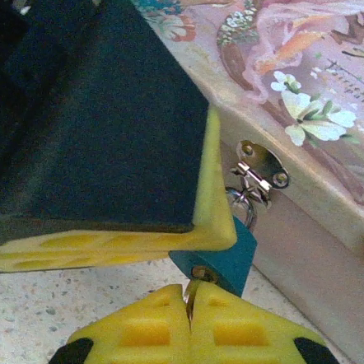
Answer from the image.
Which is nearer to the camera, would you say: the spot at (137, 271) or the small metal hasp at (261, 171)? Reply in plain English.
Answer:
Comparing the spot at (137, 271) with the small metal hasp at (261, 171), the nearer to the camera is the small metal hasp at (261, 171).
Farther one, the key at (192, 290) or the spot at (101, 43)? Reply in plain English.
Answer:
Depth comparison of the key at (192, 290) and the spot at (101, 43): the farther is the key at (192, 290).
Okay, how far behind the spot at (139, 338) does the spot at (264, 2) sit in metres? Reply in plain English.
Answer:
Subtracting the depth of the spot at (139, 338) from that of the spot at (264, 2) gives 0.080 meters.
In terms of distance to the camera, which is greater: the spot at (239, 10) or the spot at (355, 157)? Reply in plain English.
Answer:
Measured from the camera, the farther of the spot at (239, 10) and the spot at (355, 157) is the spot at (239, 10).
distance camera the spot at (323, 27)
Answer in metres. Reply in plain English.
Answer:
Looking through the camera, the spot at (323, 27) is about 0.149 meters away.
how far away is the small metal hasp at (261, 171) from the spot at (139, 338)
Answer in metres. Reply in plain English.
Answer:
The spot at (139, 338) and the small metal hasp at (261, 171) are 0.072 meters apart.
